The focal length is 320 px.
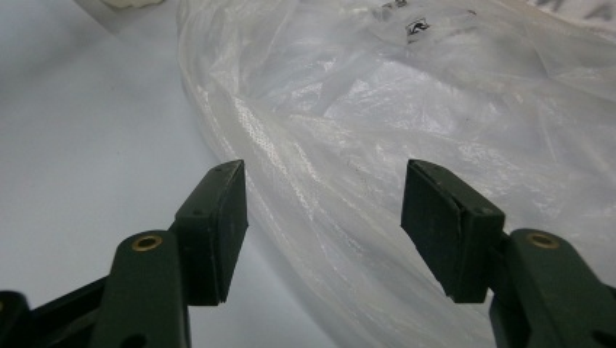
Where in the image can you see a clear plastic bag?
[407,131]

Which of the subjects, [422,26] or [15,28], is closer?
[422,26]

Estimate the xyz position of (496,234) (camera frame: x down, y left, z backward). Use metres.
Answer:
(0.014, -0.042, -0.070)

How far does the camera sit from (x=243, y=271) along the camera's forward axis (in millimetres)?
161

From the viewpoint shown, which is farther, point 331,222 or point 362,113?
point 362,113

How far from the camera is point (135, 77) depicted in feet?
0.865

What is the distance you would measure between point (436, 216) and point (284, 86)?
0.162 meters

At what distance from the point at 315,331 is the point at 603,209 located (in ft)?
0.447

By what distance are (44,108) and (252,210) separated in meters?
0.233

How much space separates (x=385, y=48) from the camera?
21.0cm

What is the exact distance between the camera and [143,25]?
30.2cm

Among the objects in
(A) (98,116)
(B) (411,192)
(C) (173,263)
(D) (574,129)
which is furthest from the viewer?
(A) (98,116)

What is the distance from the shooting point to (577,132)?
0.153m

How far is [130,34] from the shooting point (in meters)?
0.300

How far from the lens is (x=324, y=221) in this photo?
16.4 cm

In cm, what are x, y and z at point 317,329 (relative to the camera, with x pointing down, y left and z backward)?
(7.0, -0.4, -14.0)

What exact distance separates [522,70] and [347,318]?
0.164 m

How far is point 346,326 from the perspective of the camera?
13.8 centimetres
